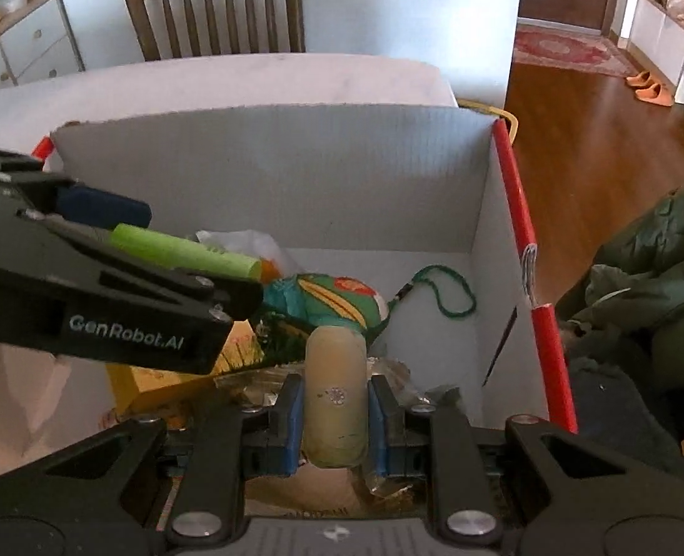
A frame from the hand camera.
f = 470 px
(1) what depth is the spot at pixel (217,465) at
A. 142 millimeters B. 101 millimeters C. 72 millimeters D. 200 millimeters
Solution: C
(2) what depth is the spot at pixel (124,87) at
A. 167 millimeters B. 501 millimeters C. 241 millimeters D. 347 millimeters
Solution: B
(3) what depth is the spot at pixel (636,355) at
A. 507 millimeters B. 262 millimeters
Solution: A
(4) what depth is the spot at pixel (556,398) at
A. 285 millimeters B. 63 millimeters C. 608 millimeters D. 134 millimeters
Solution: D
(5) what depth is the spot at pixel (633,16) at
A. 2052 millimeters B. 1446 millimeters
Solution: A
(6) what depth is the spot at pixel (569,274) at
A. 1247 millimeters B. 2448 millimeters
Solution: A
